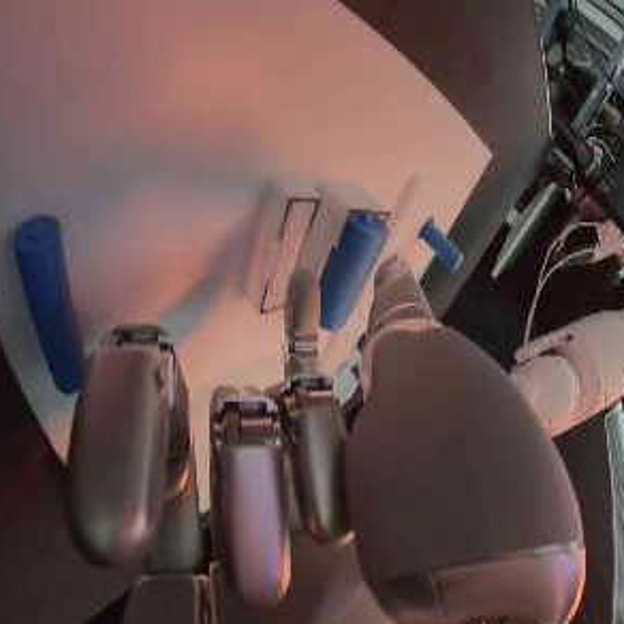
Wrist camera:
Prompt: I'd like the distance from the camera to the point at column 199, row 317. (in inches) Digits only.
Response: 5

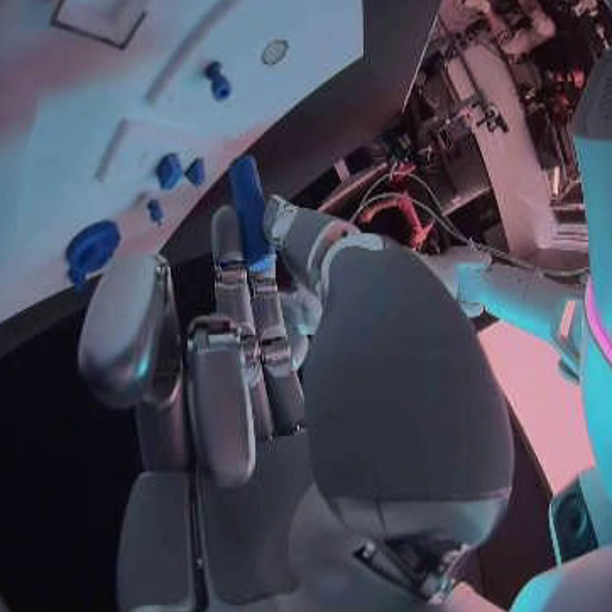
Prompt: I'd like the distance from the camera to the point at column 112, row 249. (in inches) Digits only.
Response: 8

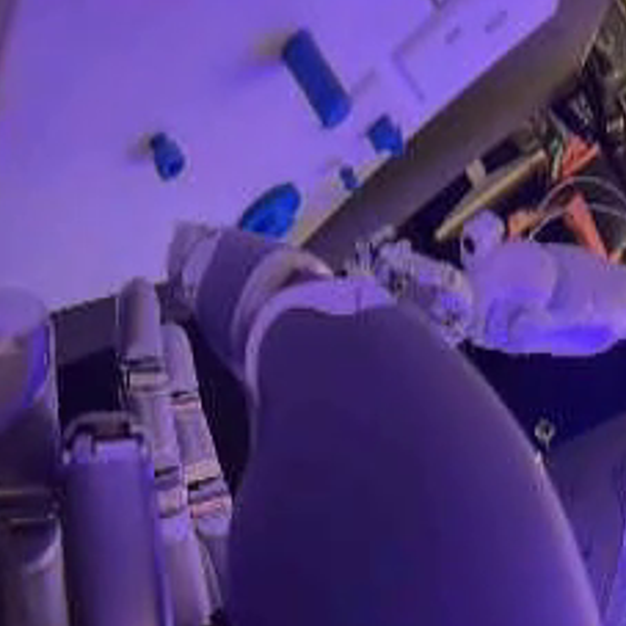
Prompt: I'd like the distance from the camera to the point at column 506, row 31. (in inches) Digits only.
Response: 11

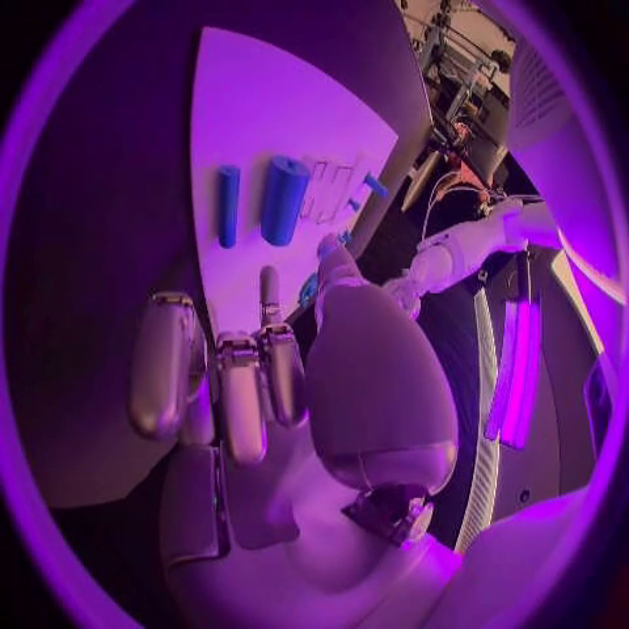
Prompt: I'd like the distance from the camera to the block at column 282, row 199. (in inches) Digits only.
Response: 5

